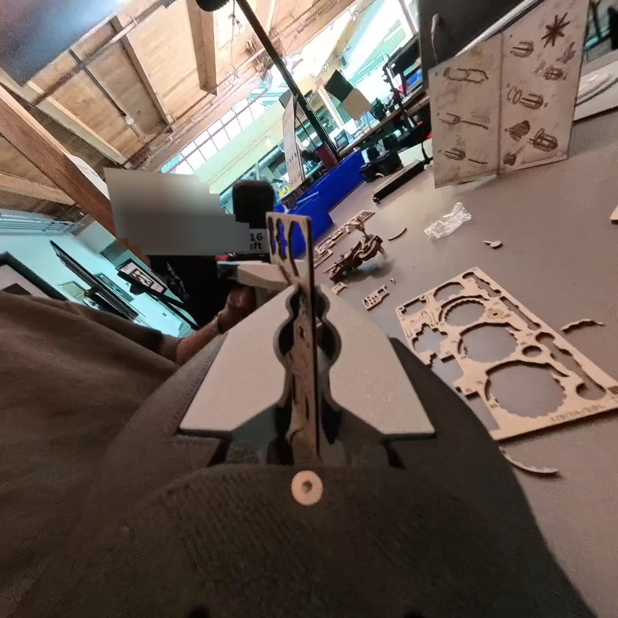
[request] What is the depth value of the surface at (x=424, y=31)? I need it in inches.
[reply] The camera is 17.2 in from the surface at (x=424, y=31).
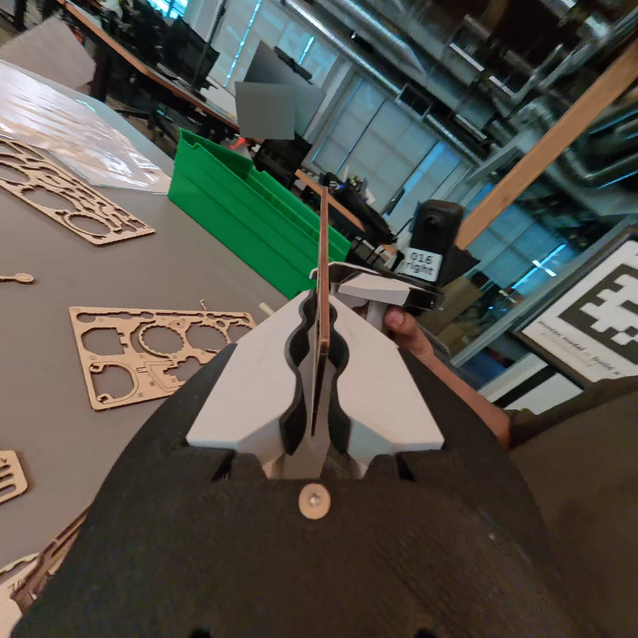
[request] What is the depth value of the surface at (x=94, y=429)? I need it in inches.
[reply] The camera is 6.1 in from the surface at (x=94, y=429).
